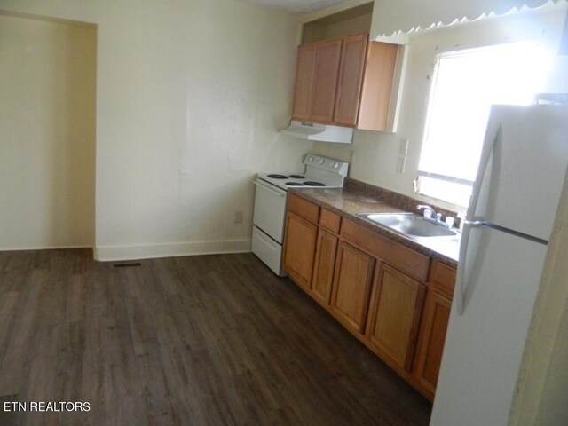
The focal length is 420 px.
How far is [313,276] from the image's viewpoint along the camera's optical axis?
3443 mm

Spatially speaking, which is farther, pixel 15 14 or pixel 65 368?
pixel 15 14

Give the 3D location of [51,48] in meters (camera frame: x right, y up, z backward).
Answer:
(-2.11, 1.50, -3.87)

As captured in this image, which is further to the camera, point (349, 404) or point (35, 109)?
point (35, 109)

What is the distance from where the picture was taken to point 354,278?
2916 mm

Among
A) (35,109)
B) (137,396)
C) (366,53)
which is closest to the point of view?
(137,396)

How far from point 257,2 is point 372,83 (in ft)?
4.92

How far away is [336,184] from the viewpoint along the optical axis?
13.4ft

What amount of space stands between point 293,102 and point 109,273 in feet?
8.11

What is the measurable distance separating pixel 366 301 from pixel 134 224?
7.99ft

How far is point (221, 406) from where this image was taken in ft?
7.22

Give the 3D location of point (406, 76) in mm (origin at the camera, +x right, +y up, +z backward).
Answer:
(966, 1071, -3334)

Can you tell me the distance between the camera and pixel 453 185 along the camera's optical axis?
2.93 metres

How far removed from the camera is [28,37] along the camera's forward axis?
3766 millimetres

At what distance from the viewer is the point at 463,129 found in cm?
282

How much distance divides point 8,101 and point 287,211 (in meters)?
2.70

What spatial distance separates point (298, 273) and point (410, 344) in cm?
140

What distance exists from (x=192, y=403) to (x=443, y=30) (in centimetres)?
285

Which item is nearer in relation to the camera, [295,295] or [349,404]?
[349,404]

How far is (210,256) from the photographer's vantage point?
4445 millimetres

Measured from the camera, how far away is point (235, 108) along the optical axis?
14.1ft

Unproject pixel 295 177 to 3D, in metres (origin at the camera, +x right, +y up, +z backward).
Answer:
(0.13, 0.37, -4.44)

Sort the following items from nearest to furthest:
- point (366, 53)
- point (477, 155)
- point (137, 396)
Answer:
1. point (137, 396)
2. point (477, 155)
3. point (366, 53)
